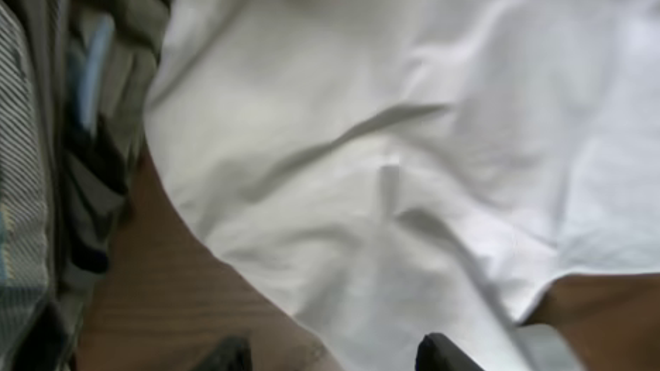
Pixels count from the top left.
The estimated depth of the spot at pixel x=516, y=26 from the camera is 21.5 centimeters.
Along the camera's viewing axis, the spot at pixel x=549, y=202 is 23.5 centimeters out.
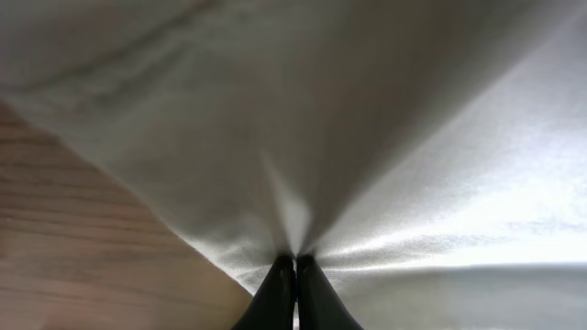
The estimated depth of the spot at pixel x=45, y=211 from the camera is 8.7 centimeters.
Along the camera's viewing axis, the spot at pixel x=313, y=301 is 6.4 centimeters out.
